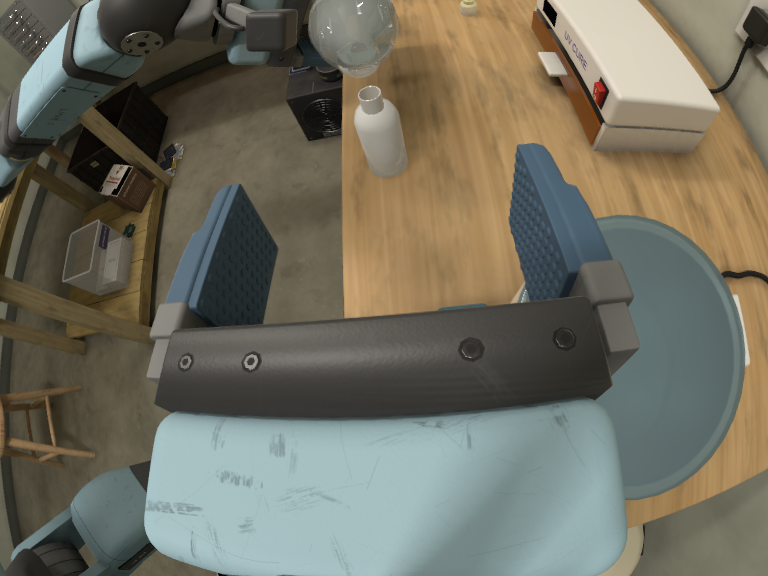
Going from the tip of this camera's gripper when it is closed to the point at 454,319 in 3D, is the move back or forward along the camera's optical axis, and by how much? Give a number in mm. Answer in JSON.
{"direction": "back", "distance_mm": 60}

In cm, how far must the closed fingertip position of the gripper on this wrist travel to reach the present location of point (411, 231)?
17.1

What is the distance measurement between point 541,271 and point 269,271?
0.099 meters

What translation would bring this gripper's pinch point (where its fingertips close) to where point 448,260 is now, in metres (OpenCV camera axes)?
(0.052, 0.010, 0.156)

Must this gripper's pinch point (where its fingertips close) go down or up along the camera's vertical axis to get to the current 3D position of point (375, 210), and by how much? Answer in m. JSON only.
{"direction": "up", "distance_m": 0.035}

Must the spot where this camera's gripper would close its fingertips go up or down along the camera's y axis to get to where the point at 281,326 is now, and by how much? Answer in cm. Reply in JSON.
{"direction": "down", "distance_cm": 4.0}

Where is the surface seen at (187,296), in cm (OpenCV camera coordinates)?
(-5.5, 0.2, 9.1)

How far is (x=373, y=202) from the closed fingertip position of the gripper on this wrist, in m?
0.188

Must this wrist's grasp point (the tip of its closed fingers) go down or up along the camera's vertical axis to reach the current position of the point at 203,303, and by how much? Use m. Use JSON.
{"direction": "down", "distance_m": 0.036}

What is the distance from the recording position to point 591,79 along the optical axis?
255mm

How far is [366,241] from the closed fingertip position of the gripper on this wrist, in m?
0.174

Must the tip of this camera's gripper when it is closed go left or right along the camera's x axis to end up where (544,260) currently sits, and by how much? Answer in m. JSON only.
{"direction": "right", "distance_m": 0.046}

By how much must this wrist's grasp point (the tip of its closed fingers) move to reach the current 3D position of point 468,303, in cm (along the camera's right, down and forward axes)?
(6.6, 4.4, 14.4)

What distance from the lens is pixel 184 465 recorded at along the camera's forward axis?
2.27 inches

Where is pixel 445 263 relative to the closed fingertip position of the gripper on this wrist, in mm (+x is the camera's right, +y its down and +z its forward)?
(50, 12, 156)

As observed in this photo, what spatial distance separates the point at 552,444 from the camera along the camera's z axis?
5.0cm

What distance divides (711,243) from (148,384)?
60.08 inches

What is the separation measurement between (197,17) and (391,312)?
26.4 centimetres

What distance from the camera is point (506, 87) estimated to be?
1.074ft

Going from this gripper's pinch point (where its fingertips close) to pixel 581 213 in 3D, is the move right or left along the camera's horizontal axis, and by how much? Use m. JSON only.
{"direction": "right", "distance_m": 0.053}
